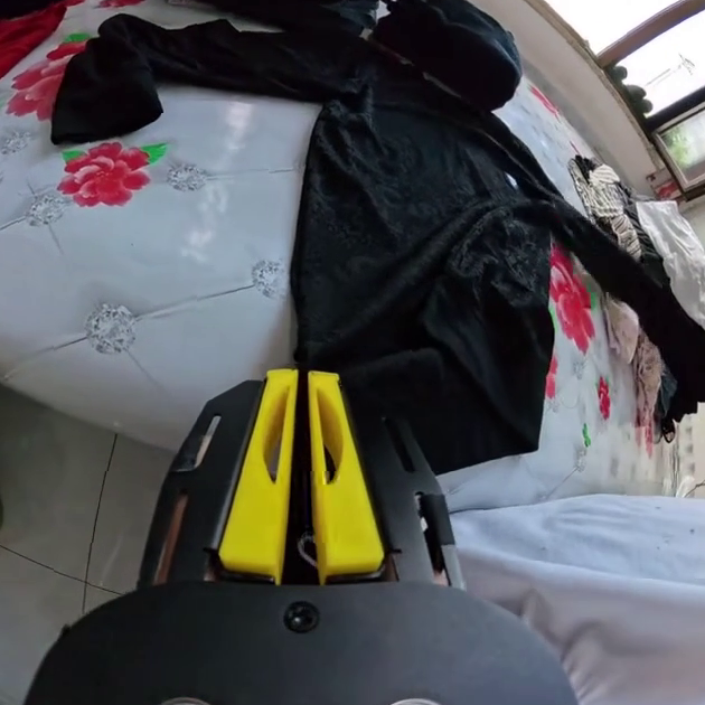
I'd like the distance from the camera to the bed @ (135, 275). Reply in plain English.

Maybe 20 cm.

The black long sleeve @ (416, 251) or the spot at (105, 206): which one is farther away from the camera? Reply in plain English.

The black long sleeve @ (416, 251) is further.

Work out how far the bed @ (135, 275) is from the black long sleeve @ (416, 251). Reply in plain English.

About 29 cm.

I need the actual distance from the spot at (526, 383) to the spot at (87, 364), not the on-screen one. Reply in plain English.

That's roughly 46 cm.

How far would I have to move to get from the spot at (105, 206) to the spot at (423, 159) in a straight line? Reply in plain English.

Around 41 cm, point to point.

